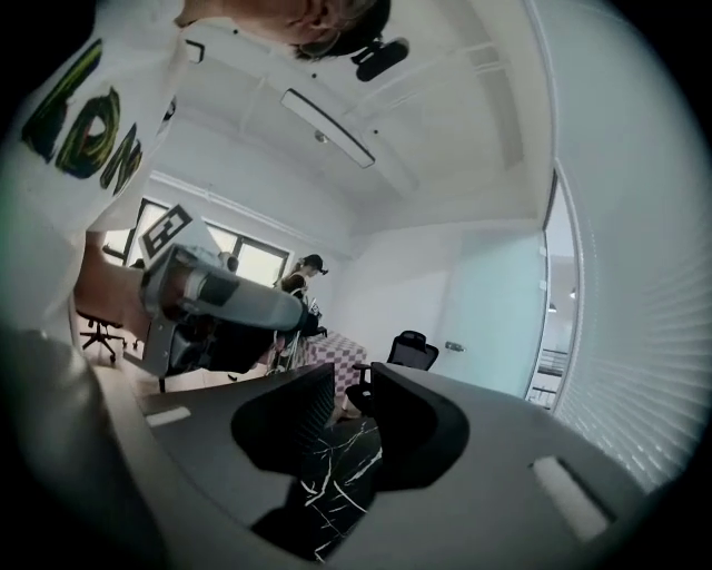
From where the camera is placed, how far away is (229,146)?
214.8cm

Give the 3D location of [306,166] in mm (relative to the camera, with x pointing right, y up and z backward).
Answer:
(-1005, 2389, -2968)

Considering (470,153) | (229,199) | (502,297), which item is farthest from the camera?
(229,199)

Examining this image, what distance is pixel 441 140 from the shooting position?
5.913ft

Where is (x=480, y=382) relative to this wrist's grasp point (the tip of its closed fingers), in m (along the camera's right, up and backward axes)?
(1.270, -0.956, -1.224)

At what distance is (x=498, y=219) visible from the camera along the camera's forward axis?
160.6 cm

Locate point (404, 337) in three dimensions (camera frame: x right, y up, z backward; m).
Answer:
(0.540, -0.608, -1.776)

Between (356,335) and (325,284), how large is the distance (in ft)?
4.26

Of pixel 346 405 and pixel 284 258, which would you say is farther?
pixel 284 258

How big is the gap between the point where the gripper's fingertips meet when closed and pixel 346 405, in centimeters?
220.9

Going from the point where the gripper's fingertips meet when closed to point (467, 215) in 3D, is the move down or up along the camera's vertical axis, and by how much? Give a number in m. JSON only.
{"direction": "up", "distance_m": 0.966}

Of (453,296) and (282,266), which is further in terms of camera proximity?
(282,266)

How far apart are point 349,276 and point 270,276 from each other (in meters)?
1.59

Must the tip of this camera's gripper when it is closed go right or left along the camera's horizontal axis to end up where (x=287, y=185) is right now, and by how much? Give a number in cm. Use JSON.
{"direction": "left", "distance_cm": 130.0}

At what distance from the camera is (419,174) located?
2508 millimetres

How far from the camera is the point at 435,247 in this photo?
2.17 meters

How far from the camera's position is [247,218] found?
2673 millimetres

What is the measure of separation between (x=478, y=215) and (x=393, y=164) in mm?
1592

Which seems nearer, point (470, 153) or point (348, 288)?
point (470, 153)

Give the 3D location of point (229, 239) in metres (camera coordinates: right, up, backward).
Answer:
(-2.335, 0.802, -2.646)

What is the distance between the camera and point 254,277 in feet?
9.77

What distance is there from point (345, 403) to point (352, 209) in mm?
3684

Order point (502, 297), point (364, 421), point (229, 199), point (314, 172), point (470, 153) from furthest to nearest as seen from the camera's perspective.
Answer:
point (314, 172) > point (229, 199) > point (470, 153) > point (502, 297) > point (364, 421)

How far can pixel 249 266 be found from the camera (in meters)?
2.92

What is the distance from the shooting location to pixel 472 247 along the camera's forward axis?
1773mm

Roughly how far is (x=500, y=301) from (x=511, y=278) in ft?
0.86

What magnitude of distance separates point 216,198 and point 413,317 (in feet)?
12.10
